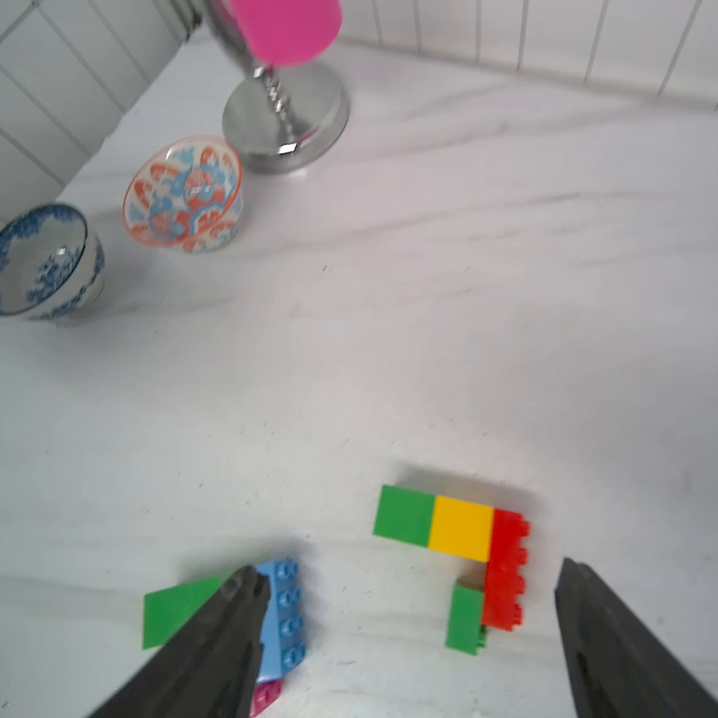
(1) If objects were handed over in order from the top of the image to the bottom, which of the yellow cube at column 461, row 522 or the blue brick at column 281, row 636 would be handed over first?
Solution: The yellow cube
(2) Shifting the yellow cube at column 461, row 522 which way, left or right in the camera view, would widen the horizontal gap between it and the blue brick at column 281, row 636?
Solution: Right
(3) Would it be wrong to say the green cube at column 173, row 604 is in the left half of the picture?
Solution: No
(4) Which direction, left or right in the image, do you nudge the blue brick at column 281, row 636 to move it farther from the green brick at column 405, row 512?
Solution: Left
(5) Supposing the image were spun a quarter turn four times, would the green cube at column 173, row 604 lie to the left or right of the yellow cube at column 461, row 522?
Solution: Left
